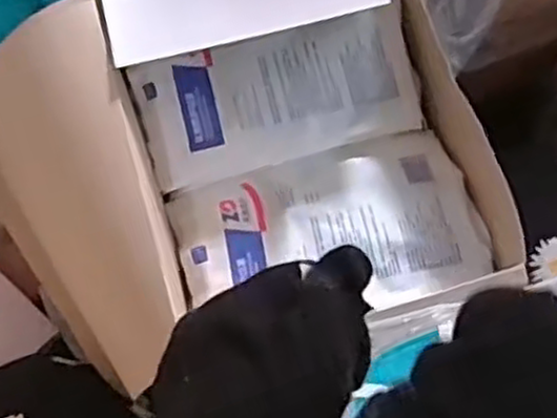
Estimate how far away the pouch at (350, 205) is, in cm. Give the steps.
Endpoints: (186, 283), (474, 206)
Real span ≈ 19.0 cm
Apparent span = √((474 − 186)² + (283 − 206)²) = 298 px
Focal length ≈ 770 px
Distance = focal length × real span ÷ apparent span = 770 × 19.0 ÷ 298 = 49.1 cm
